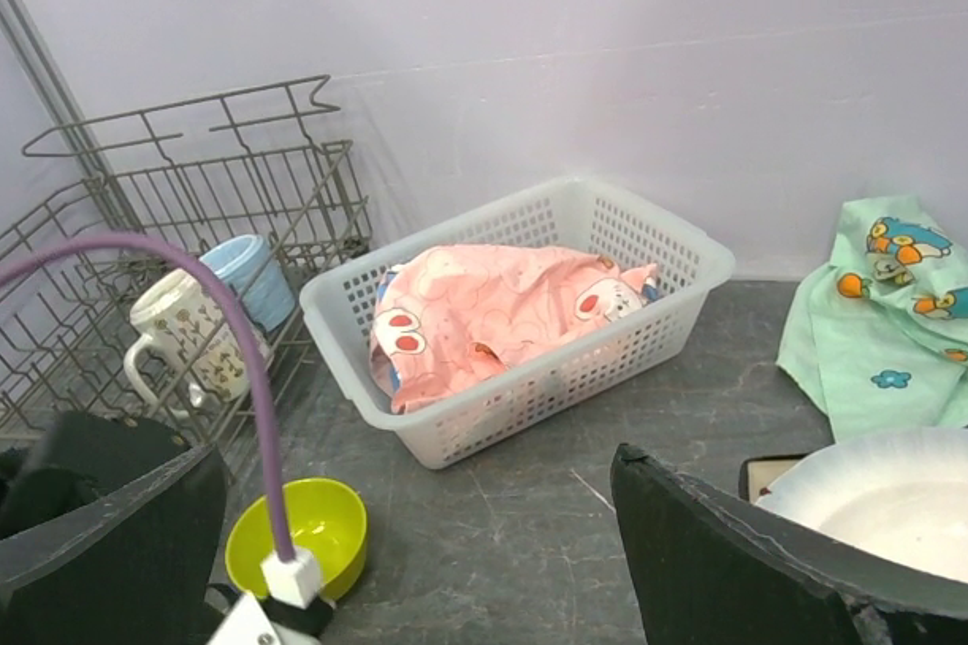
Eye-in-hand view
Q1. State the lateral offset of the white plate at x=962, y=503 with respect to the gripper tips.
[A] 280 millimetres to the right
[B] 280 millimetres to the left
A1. [A]

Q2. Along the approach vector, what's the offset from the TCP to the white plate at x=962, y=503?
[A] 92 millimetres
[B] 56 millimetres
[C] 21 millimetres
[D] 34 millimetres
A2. [A]

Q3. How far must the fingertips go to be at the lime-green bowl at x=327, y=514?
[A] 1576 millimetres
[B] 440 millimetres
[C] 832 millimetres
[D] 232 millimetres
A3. [B]

